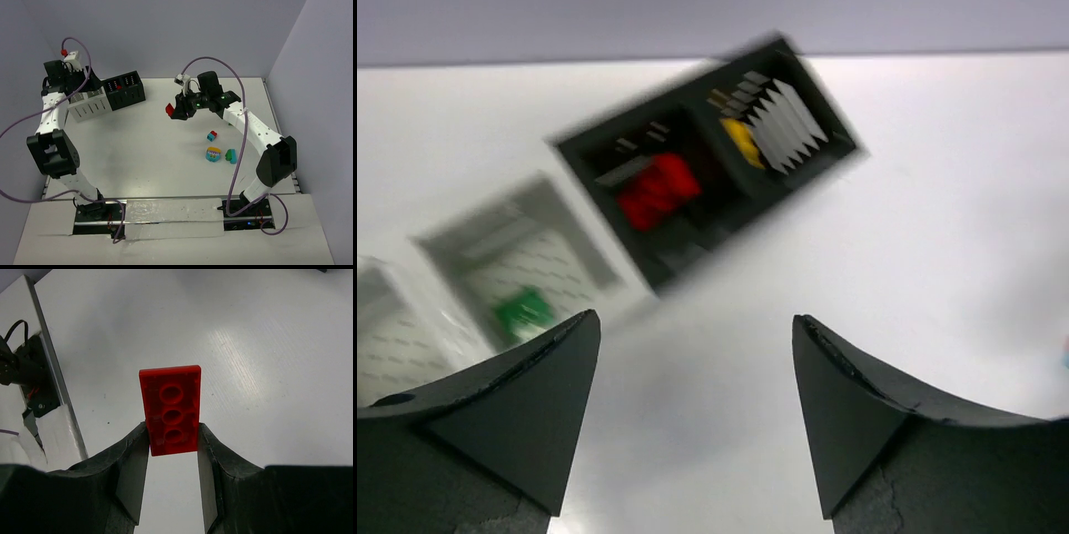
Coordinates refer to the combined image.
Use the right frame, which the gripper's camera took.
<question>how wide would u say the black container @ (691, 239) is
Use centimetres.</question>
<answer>It's about 10.0 centimetres across.</answer>
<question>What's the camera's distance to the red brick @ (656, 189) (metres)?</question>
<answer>Somewhere near 0.321 metres.</answer>
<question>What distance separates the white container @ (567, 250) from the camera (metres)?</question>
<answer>About 0.341 metres.</answer>
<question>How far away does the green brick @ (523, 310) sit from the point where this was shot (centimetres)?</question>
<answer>The camera is 31.3 centimetres from the green brick @ (523, 310).</answer>
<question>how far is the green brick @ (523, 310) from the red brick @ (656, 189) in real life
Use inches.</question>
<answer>~5.1 inches</answer>
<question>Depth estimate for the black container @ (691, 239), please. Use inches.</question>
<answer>Around 10.3 inches.</answer>
